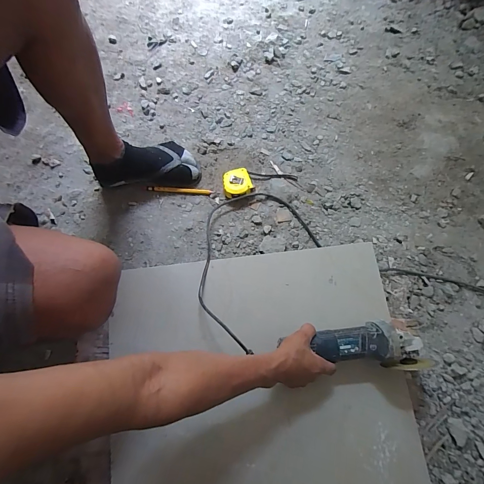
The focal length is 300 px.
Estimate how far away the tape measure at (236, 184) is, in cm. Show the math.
Edges: (223, 187), (251, 179)
True size across the line of sight ≈ 7.1 cm
Size in pixels = √((251 - 223)² + (187 - 179)²) = 29 px
Distance = focal length × true size / size in pixels = 300 × 7.1 / 29 = 73.4 cm
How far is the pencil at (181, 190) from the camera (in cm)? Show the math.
Edges: (147, 188), (213, 193)
True size across the line of sight ≈ 16.1 cm
Size in pixels = √((213 - 147)² + (193 - 188)²) = 66 px
Distance = focal length × true size / size in pixels = 300 × 16.1 / 66 = 73.2 cm
